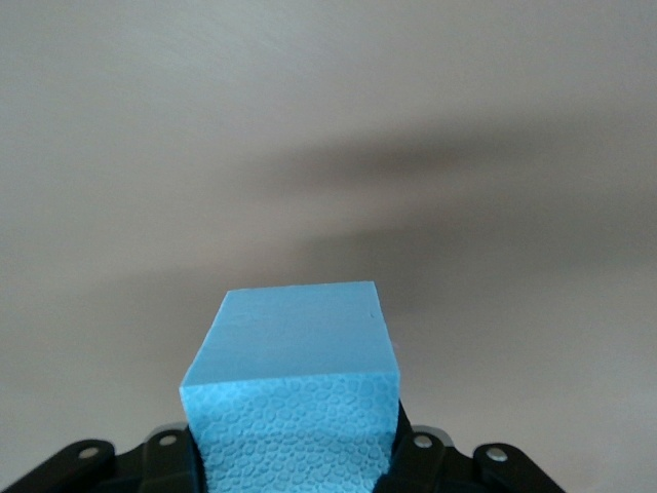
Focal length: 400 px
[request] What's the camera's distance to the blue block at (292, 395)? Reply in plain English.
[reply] 11.7 centimetres.
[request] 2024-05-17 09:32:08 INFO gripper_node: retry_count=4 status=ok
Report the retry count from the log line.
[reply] 4 retries
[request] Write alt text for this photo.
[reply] A light blue foam block sits between black gripper fingers above a plain grey surface.
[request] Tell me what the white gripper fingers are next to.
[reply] The fingers are black, beside a blue block.
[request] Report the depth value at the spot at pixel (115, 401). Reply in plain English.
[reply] I'd say 36.9 centimetres.
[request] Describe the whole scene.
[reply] A light blue block with a pebbled, foam-like front face is at the bottom center, between two black gripper fingers with visible screws. Behind it is a plain greyish-beige surface with soft, blurry shadows. Nothing else is in view.
